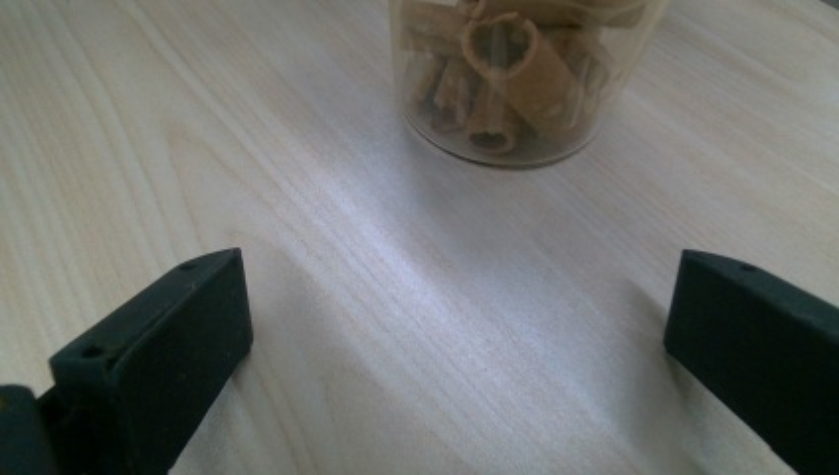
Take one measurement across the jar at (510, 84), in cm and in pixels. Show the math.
Physical size ≈ 5.9 cm
Edges: (394, 84), (624, 84)
Apparent size = 624 − 394 = 230 px
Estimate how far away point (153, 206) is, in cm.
11.2
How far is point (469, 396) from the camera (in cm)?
9.1
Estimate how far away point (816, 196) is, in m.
0.113
